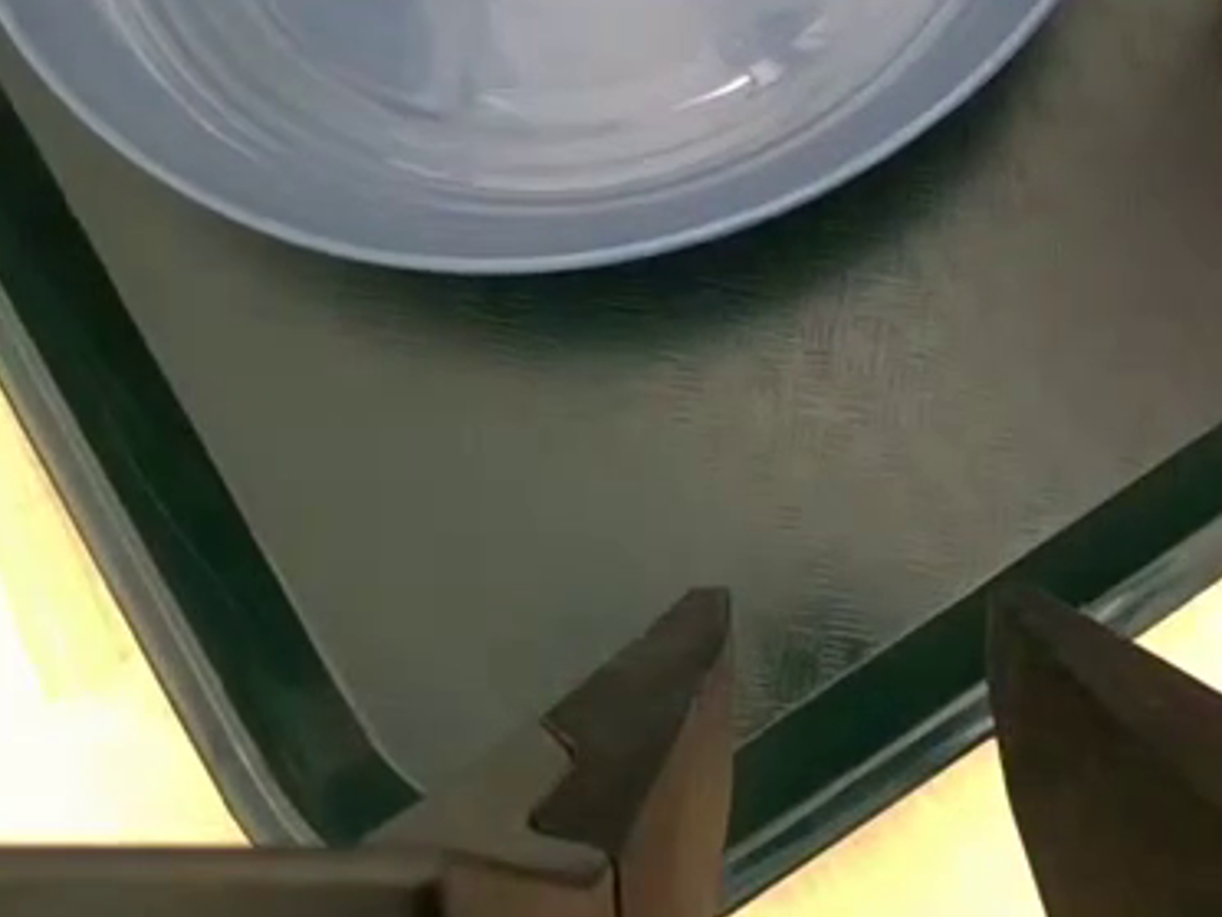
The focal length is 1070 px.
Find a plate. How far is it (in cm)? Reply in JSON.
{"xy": [474, 60], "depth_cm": 21.6}
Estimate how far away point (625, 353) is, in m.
0.213
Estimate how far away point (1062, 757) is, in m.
0.084
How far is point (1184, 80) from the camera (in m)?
0.214
